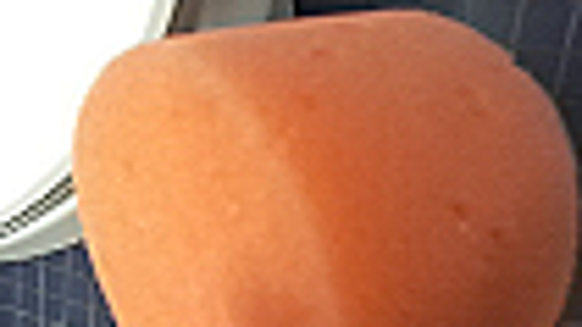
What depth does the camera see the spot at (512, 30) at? 548 mm
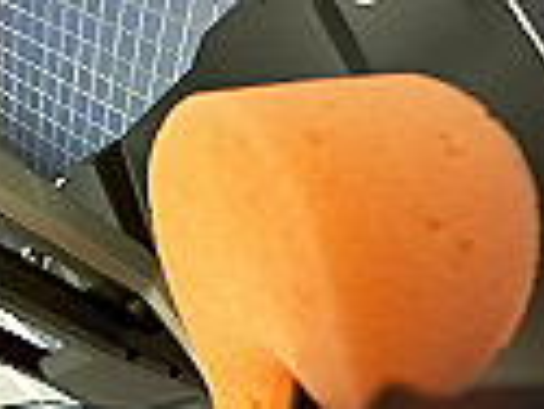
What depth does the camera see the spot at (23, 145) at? 952 mm
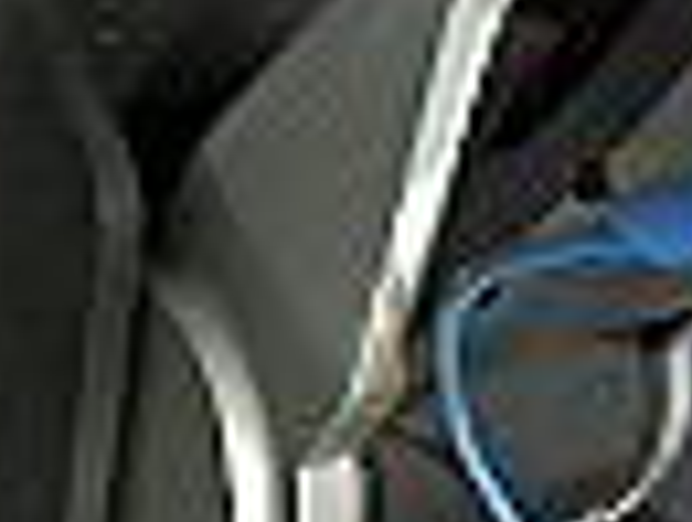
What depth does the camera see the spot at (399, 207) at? 188 mm
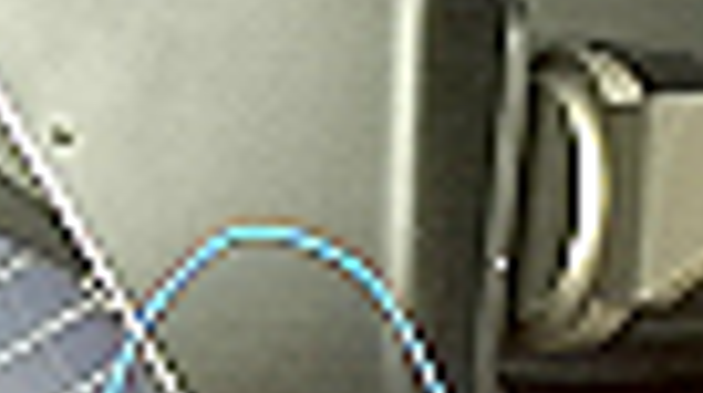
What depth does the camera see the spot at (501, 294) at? 382 mm
